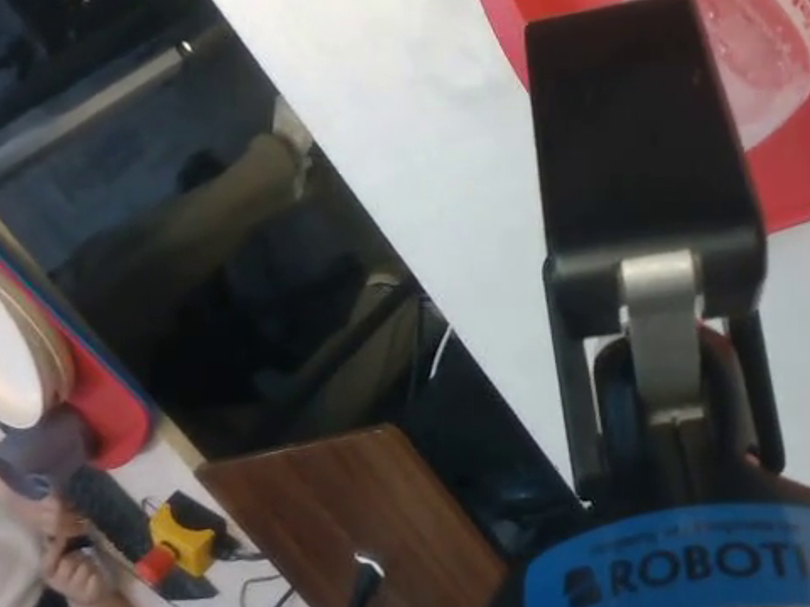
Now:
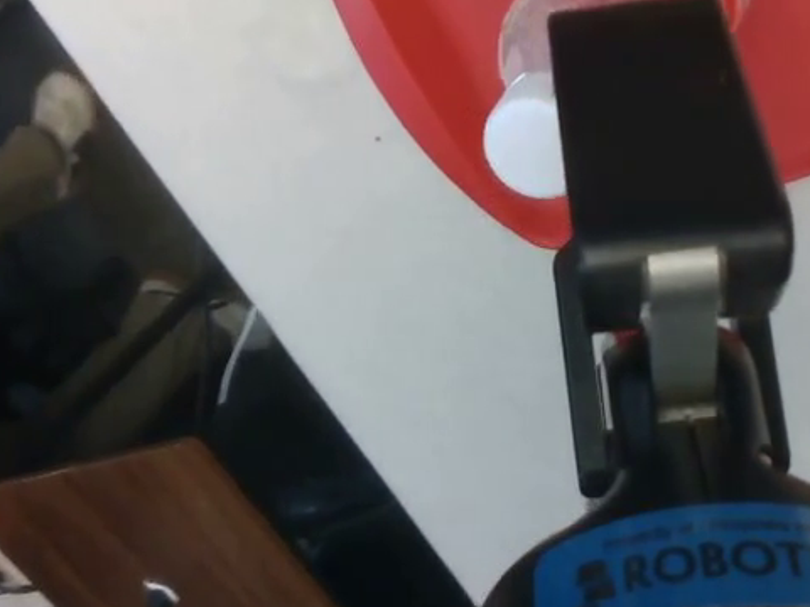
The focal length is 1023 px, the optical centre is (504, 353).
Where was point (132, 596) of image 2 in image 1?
[345, 567]
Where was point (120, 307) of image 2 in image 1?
[350, 299]
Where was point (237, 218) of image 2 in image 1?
[413, 220]
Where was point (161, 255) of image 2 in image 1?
[384, 249]
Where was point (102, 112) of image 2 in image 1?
hidden
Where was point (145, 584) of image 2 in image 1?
[356, 557]
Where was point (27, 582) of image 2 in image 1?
[258, 550]
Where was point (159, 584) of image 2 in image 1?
[367, 558]
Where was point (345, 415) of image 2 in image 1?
[518, 407]
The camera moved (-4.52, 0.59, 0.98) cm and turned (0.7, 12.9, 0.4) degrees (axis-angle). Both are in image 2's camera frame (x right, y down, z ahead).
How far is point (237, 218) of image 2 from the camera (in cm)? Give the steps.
Match in image 1: (413, 220)
Lens distortion: small
Without the rotation = (413, 220) rotated by (-0.7, -12.9, -0.4) degrees = (171, 228)
Disparity in x = 171 - 237 = -66 px
Pixels from centre = 171 - 504 = -333 px
Depth = (focal length * move right - pixels from centre * move ahead) / disparity = (1023 * (-4.52) - (-333) * 0.98) / (-66) = (-4623.96 - (-326.34)) / (-66) = -4297.62 / (-66) = 65.1 cm
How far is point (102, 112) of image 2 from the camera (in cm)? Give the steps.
Match in image 1: hidden, so can't triangulate
Estimated depth ~ 167.6 cm
